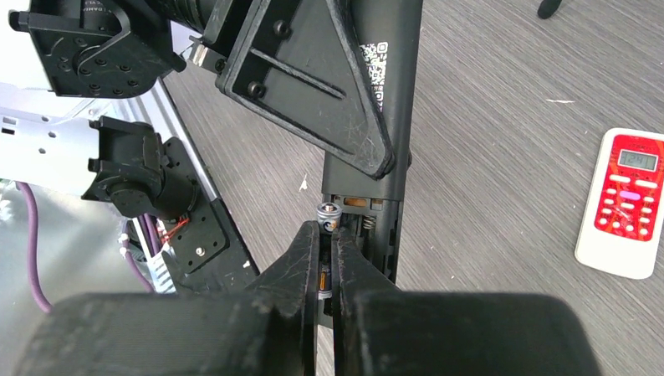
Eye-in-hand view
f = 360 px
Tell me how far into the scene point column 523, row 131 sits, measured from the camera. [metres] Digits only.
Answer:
0.375
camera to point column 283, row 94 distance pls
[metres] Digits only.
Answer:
0.170
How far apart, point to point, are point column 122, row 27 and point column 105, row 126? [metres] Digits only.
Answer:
0.181
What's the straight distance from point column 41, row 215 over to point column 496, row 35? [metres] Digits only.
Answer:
0.716
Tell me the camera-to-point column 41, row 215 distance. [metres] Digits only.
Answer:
0.580
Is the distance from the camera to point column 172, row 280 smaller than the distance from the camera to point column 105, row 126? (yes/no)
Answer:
no
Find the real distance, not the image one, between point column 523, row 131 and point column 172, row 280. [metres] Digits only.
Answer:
0.445
